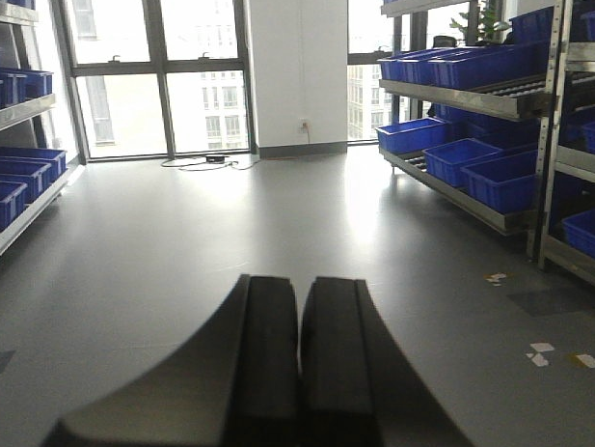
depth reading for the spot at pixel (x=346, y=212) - 2.86 m.
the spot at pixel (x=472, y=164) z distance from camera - 2.48 m.
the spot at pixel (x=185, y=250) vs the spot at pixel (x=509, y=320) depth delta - 0.66 m.
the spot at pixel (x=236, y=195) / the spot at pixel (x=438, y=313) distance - 1.80 m.
